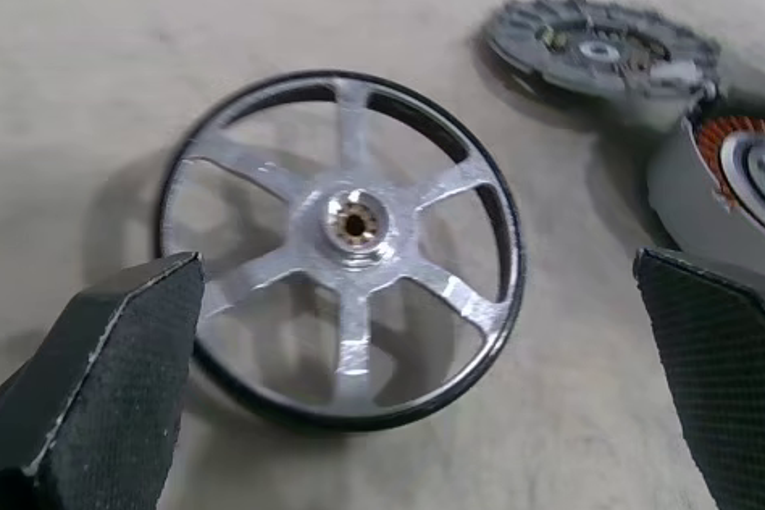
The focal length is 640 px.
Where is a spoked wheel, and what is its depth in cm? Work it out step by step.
Pixel: (354, 221)
Edges: (283, 76), (403, 424)
Apparent span = √((403 − 283)² + (424 − 76)²) = 368 px
Actual span ≈ 8.9 cm
Distance = focal length × actual span / apparent span = 640 × 8.9 / 368 = 15.5 cm
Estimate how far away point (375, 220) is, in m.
0.15
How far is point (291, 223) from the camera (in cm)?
15.0
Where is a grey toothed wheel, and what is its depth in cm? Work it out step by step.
Pixel: (597, 49)
Edges: (486, 28), (713, 69)
Apparent span = √((713 − 486)² + (69 − 28)²) = 231 px
Actual span ≈ 9.0 cm
Distance = focal length × actual span / apparent span = 640 × 9.0 / 231 = 24.9 cm
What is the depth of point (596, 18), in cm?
29.0
